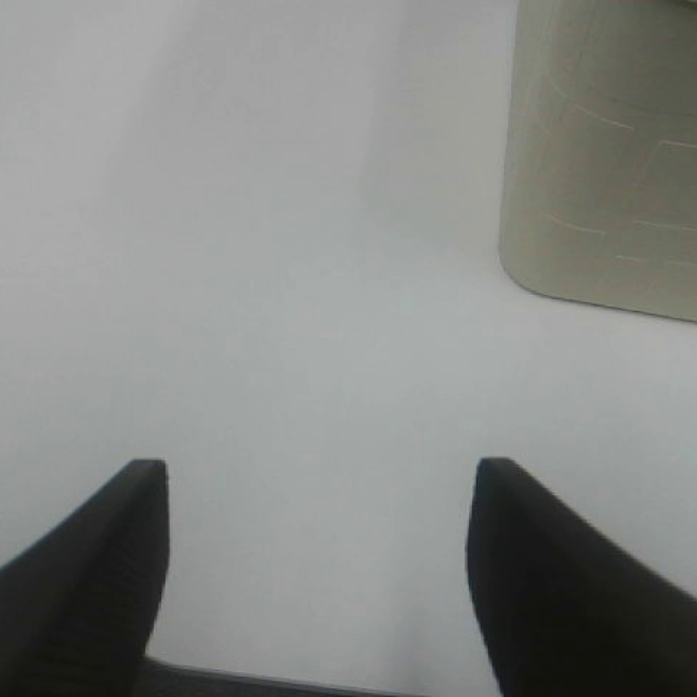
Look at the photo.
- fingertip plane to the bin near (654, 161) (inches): 8.3
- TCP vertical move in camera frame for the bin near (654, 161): up
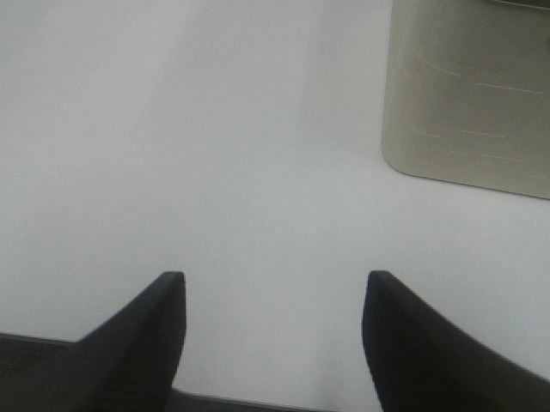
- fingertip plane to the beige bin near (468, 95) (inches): 8.3
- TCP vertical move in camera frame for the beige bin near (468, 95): up
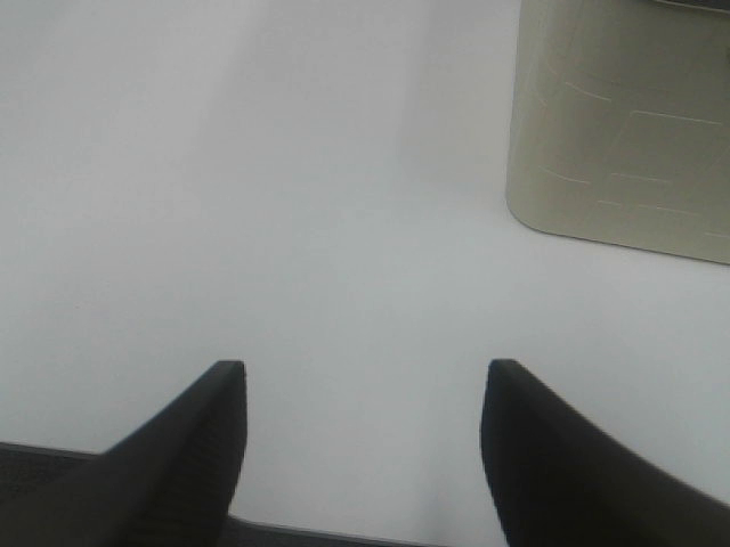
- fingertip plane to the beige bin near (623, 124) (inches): 8.2
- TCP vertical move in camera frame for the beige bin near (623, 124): up
